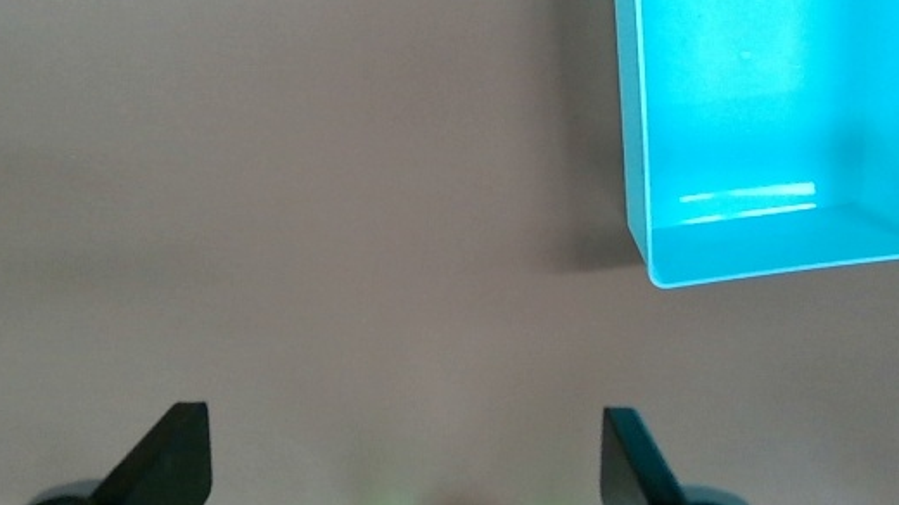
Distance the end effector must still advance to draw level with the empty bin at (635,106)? ~0.372 m
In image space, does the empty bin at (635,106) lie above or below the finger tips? above
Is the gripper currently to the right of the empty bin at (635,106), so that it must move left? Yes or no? no
